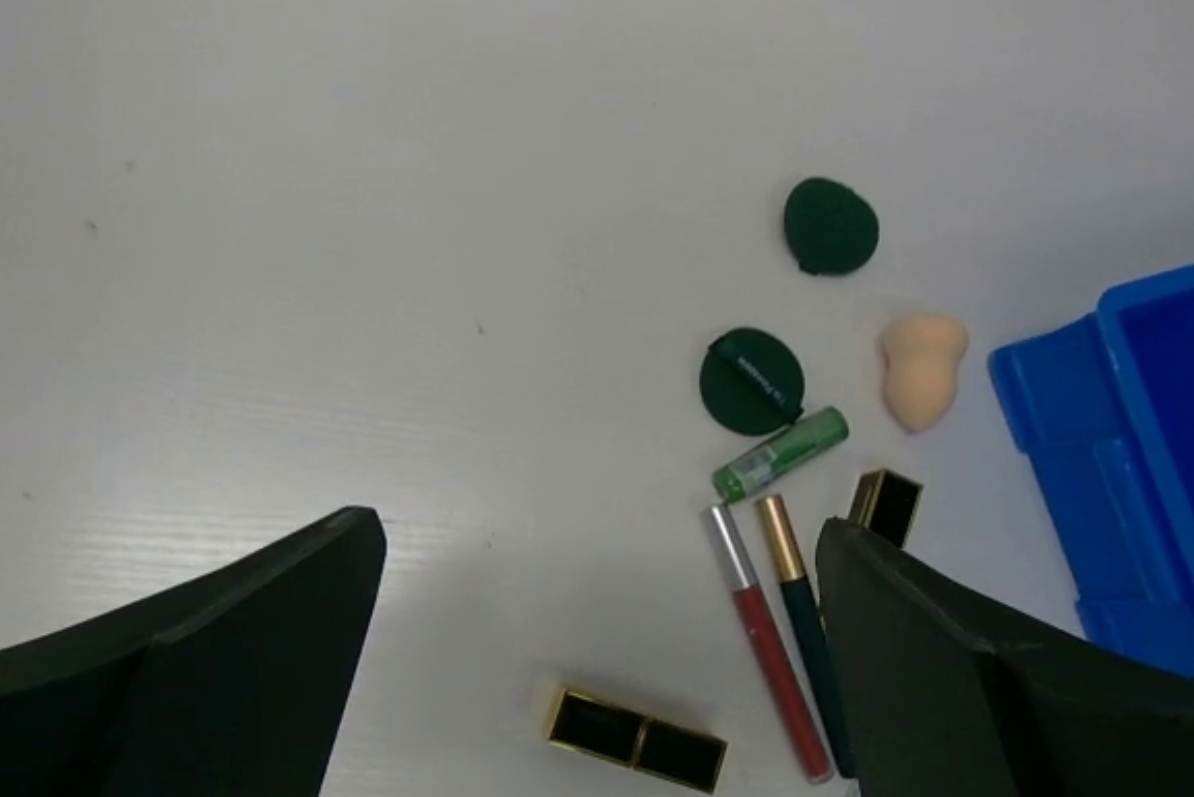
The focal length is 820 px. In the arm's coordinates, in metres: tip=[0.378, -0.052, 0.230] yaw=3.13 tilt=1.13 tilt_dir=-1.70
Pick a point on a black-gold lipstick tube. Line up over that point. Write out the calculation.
Black-gold lipstick tube: at (799, 599)
Spot straight below the gripper: (503, 588)
Error right in the image ≈ 0.132 m
Error up in the image ≈ -0.002 m
Image right, in the arm's axes = (cos(yaw), sin(yaw)) = (cos(3.13), sin(3.13)) = (-1.000, 0.012)
Image up, in the arm's axes = (-sin(yaw), cos(yaw)) = (-0.012, -1.000)
Move = error right × image right + error up × image up = 0.132 × (-1.000, 0.012) + (-0.002) × (-0.012, -1.000) = (-0.132, 0.004) m
Goal = tip + move = (0.378, -0.052) + (-0.132, 0.004) = (0.246, -0.048) m
Distance to move = √((-0.132)² + 0.004²) = 0.132 m
Lined up before moving (within 0.02 m)? 0.132 ≥ 0.02, so no
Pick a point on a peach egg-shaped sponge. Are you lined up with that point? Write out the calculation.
Peach egg-shaped sponge: at (923, 348)
Spot straight below the gripper: (503, 588)
Error right in the image ≈ 0.190 m
Error up in the image ≈ 0.113 m
Image right, in the arm's axes = (cos(yaw), sin(yaw)) = (cos(3.13), sin(3.13)) = (-1.000, 0.012)
Image up, in the arm's axes = (-sin(yaw), cos(yaw)) = (-0.012, -1.000)
Move = error right × image right + error up × image up = 0.190 × (-1.000, 0.012) + 0.113 × (-0.012, -1.000) = (-0.191, -0.111) m
Goal = tip + move = (0.378, -0.052) + (-0.191, -0.111) = (0.187, -0.163) m
Distance to move = √((-0.191)² + (-0.111)²) = 0.221 m
Lined up (within 0.02 m)? 0.221 ≥ 0.02, so no
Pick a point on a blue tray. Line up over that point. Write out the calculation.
Blue tray: at (1186, 545)
Spot straight below the gripper: (503, 588)
Error right in the image ≈ 0.276 m
Error up in the image ≈ 0.018 m
Image right, in the arm's axes = (cos(yaw), sin(yaw)) = (cos(3.13), sin(3.13)) = (-1.000, 0.012)
Image up, in the arm's axes = (-sin(yaw), cos(yaw)) = (-0.012, -1.000)
Move = error right × image right + error up × image up = 0.276 × (-1.000, 0.012) + 0.018 × (-0.012, -1.000) = (-0.276, -0.015) m
Goal = tip + move = (0.378, -0.052) + (-0.276, -0.015) = (0.102, -0.067) m
Distance to move = √((-0.276)² + (-0.015)²) = 0.276 m
Lined up before moving (within 0.02 m)? 0.276 ≥ 0.02, so no
